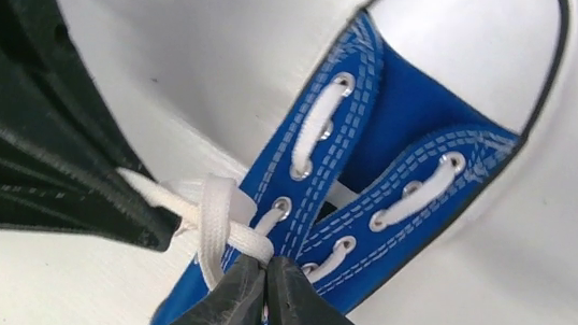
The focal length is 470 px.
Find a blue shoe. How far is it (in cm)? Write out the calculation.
Location: (405, 129)
Opposite edges: (337, 40), (495, 179)
Size in pixels = sqrt((495 - 337)^2 + (179 - 40)^2) = 210 px
Physical size ≈ 7.8 cm
Distance = focal length * physical size / size in pixels = 470 * 7.8 / 210 = 17.5 cm
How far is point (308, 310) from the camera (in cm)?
9.5
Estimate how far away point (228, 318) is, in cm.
9.2
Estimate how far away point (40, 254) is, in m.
0.307
